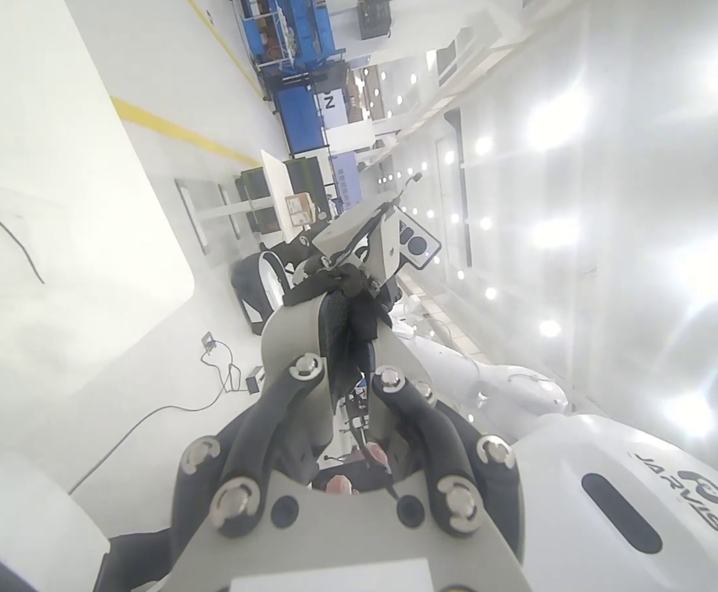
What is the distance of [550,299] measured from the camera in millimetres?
4391

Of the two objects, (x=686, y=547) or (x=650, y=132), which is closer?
(x=686, y=547)

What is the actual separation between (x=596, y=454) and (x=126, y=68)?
2.527 metres

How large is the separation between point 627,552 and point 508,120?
18.291ft

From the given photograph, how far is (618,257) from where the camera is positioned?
3472mm

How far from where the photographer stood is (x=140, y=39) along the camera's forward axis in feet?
6.156

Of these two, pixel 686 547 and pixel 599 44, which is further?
pixel 599 44

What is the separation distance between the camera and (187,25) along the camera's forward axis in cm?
267.4

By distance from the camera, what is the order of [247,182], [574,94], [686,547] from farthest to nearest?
[574,94]
[247,182]
[686,547]

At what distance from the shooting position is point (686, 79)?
274.4 cm

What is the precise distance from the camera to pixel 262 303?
7.777ft

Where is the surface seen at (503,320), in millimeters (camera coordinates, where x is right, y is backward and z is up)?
(2620, -5328, -464)

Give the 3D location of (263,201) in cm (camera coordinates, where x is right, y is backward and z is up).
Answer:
(-67.6, -207.3, 65.7)

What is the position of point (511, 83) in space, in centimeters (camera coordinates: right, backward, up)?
(223.2, -441.0, 310.4)

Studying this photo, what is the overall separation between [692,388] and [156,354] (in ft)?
15.609

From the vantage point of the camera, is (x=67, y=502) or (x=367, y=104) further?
(x=367, y=104)

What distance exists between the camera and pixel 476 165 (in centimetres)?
531.2

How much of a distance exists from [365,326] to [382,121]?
23.098ft

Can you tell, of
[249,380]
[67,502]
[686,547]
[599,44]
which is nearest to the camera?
[686,547]

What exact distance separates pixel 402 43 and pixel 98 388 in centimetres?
587.9

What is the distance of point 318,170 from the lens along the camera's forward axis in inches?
118.30

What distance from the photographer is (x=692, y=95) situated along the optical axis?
273.0cm

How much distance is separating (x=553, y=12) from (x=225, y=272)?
4966 millimetres
